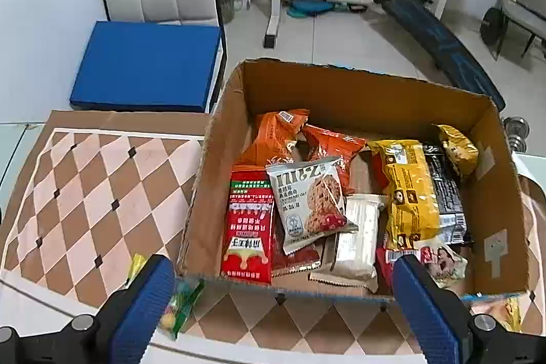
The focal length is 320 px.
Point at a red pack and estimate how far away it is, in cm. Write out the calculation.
Location: (249, 227)
Edges: (245, 280), (255, 170)
Size in the image = √((255 − 245)² + (280 − 170)²) = 110 px
True size ≈ 12.8 cm
Distance = focal length × true size ÷ size in the image = 320 × 12.8 ÷ 110 = 37.2 cm
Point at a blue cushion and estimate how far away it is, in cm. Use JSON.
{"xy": [135, 65], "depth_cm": 80.9}
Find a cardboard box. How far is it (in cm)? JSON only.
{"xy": [365, 104], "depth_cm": 39.3}
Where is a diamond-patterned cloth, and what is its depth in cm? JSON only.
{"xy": [104, 197], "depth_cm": 39.3}
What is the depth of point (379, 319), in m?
0.318
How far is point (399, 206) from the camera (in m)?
0.344
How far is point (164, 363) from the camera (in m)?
0.289
